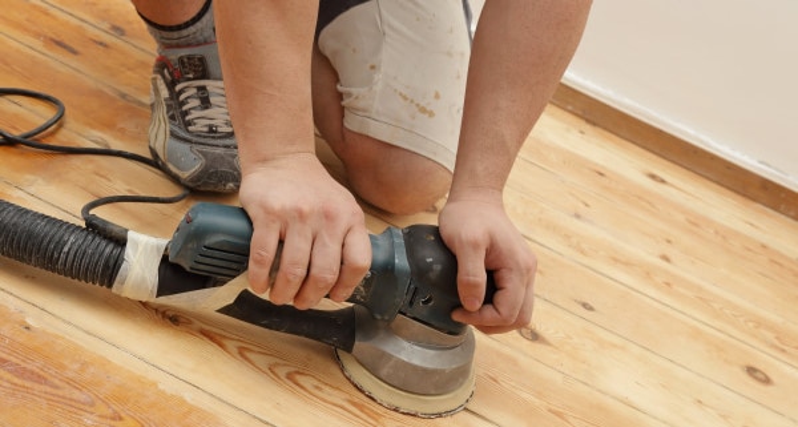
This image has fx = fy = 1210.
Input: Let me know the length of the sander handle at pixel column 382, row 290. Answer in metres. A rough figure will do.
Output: 0.32 metres
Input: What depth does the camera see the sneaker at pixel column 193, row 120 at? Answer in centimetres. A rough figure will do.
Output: 150 centimetres
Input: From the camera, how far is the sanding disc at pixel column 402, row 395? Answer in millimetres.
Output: 1255 millimetres
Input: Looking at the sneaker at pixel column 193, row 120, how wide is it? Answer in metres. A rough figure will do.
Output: 0.10 metres
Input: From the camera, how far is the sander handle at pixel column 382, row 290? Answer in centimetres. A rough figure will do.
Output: 120 centimetres
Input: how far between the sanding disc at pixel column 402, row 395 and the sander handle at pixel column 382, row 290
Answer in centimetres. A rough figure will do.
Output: 13 centimetres
